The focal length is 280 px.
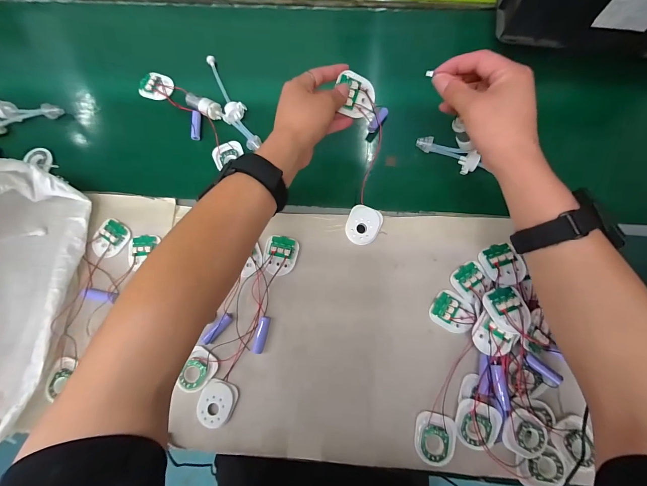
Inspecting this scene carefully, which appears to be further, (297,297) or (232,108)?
(232,108)

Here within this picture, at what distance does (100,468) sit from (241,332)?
247mm

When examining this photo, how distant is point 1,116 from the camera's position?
0.49 metres

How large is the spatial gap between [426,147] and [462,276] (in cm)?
20.6

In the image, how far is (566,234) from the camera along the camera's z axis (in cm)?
26.0

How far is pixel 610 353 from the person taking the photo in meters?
0.24

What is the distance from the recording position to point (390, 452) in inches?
14.50

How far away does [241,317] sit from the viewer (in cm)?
40.6

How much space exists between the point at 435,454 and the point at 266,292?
30.1 cm

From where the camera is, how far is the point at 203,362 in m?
0.40

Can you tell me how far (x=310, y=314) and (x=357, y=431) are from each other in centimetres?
16.5

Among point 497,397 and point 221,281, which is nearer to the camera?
point 221,281

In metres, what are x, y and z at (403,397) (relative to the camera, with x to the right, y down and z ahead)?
(0.110, 0.210, 0.387)

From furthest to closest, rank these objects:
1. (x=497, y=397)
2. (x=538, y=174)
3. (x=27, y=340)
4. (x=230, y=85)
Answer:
(x=230, y=85), (x=27, y=340), (x=497, y=397), (x=538, y=174)

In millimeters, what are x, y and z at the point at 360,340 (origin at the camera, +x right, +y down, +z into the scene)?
(53, 140, 409)

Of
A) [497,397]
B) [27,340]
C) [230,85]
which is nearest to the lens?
[497,397]

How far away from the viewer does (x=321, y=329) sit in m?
0.41

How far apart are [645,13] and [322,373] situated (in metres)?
0.72

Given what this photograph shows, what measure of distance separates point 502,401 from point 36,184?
690mm

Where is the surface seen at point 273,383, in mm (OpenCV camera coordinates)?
(-69, 194, 391)

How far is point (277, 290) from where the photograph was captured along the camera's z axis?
414 millimetres

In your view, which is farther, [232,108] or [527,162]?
[232,108]

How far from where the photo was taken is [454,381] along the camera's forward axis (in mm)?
376
